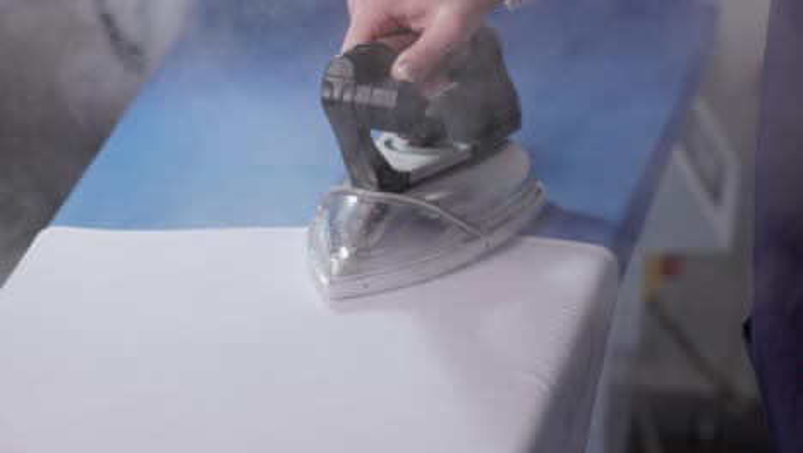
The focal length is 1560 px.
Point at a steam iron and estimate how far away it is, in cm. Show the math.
Pixel: (419, 172)
Endpoints: (350, 295), (495, 35)
Size in pixels = √((495 − 350)² + (295 − 35)²) = 298 px
True size ≈ 21.0 cm
Depth = focal length × true size / size in pixels = 1560 × 21.0 / 298 = 109.9 cm
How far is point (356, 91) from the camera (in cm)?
105.0
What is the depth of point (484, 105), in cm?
116.8
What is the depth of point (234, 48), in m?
1.309
